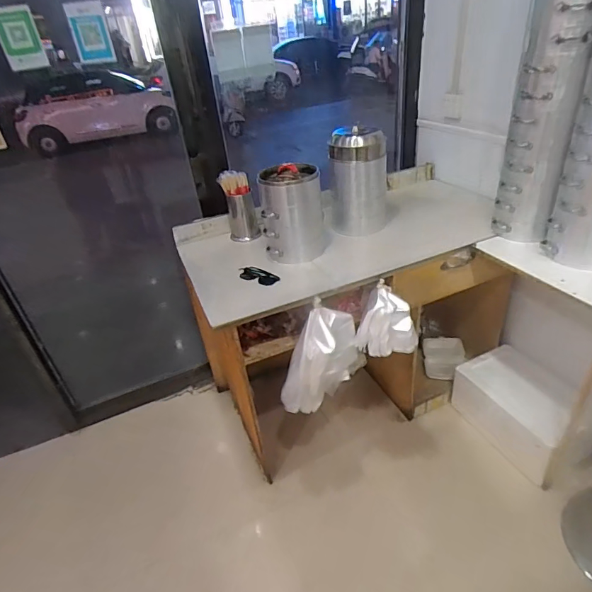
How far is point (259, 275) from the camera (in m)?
1.26
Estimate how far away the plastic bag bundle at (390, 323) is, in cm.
122.6
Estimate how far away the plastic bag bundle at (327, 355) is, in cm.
122.5
